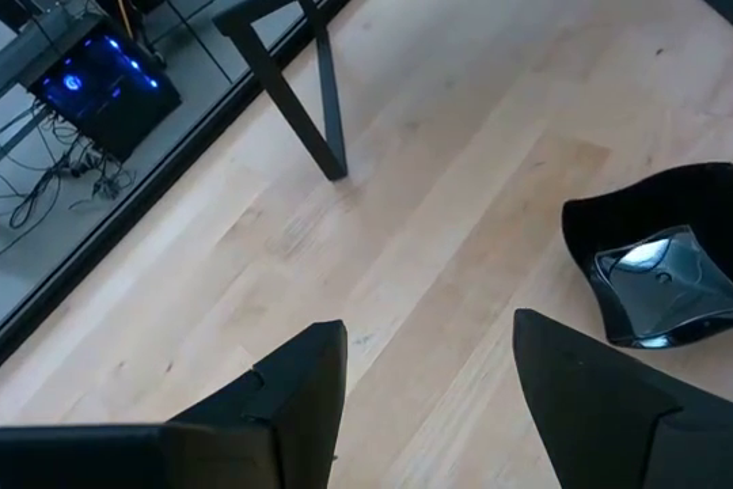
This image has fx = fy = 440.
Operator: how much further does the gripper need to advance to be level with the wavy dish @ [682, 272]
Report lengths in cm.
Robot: 12.2
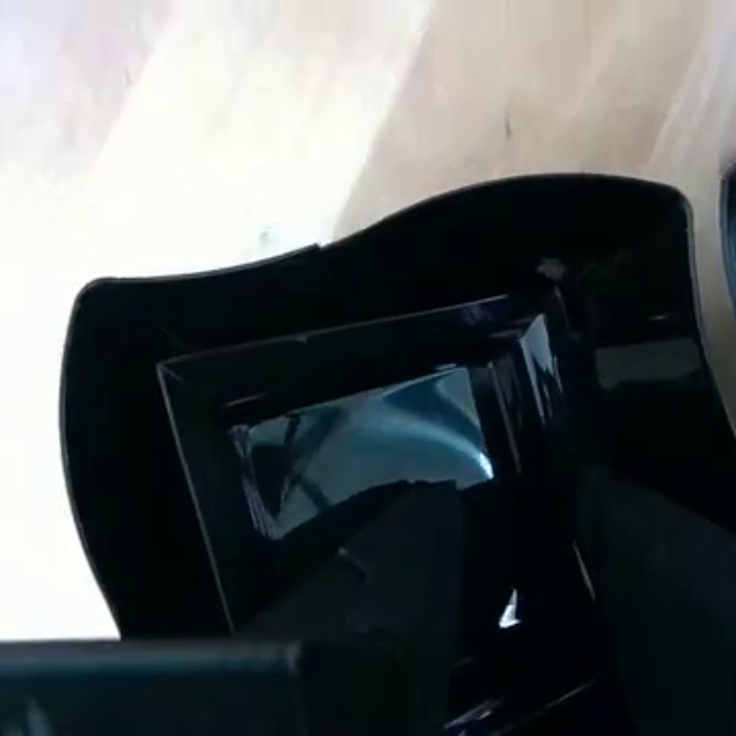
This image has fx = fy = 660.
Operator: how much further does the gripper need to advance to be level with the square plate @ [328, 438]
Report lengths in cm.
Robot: 1.3
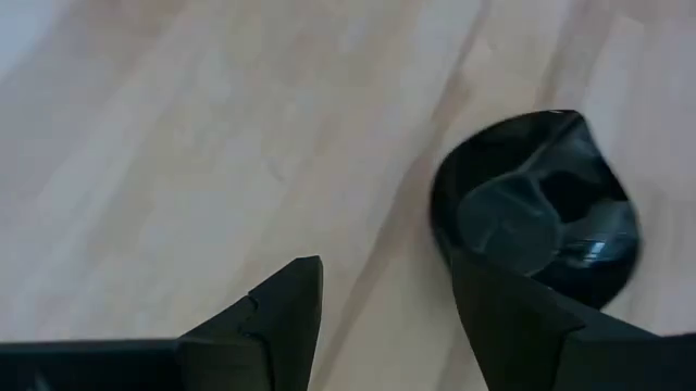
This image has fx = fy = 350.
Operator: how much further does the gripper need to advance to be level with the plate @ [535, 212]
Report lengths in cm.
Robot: 3.7
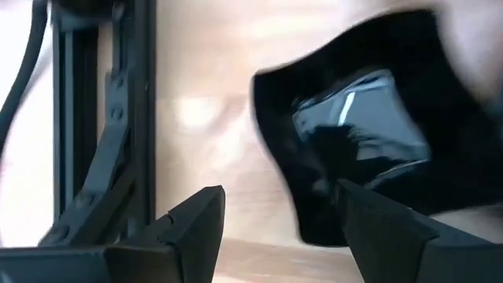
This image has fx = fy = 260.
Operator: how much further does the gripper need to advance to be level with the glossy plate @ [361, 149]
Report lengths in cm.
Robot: 3.4
